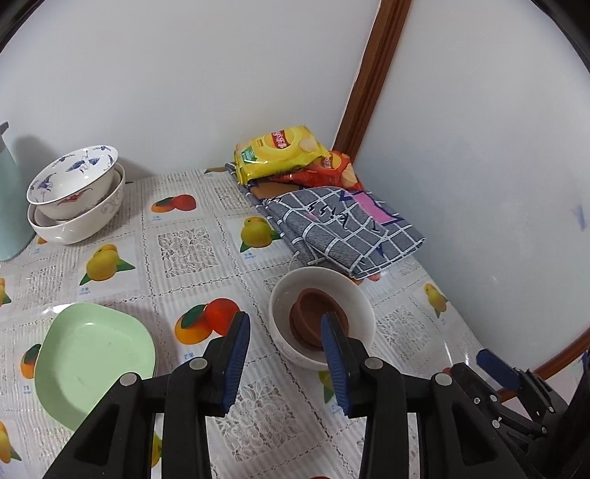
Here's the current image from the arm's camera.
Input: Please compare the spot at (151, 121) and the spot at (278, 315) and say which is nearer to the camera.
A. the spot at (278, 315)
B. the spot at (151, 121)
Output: A
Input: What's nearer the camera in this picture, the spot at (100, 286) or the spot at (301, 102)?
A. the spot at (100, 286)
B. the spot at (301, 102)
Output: A
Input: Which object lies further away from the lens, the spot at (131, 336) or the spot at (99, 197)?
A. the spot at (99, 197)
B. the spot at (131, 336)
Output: A
